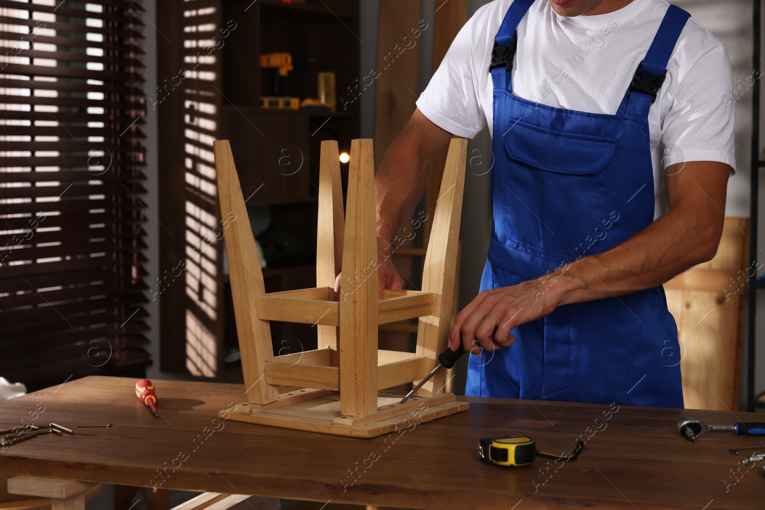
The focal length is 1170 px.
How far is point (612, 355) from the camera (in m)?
2.01
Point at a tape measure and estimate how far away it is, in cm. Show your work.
Pixel: (517, 451)
Edges: (478, 450), (578, 452)
Span in pixels = √((578 - 478)² + (452 - 450)²) = 100 px
Physical span ≈ 13.3 cm
Depth = focal length · physical span / span in pixels = 1170 · 13.3 / 100 = 155.6 cm
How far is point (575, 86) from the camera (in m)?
2.06
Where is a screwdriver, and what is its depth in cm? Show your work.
Pixel: (443, 363)
Edges: (400, 402), (462, 346)
Span in pixels = √((462 - 400)² + (402 - 346)²) = 84 px
Physical span ≈ 12.7 cm
Depth = focal length · physical span / span in pixels = 1170 · 12.7 / 84 = 176.9 cm
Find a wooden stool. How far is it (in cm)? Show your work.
Pixel: (347, 313)
Edges: (333, 432), (354, 141)
Span in pixels = √((354 - 333)² + (432 - 141)²) = 292 px
Physical span ≈ 44.1 cm
Depth = focal length · physical span / span in pixels = 1170 · 44.1 / 292 = 176.7 cm
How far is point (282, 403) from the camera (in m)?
1.80
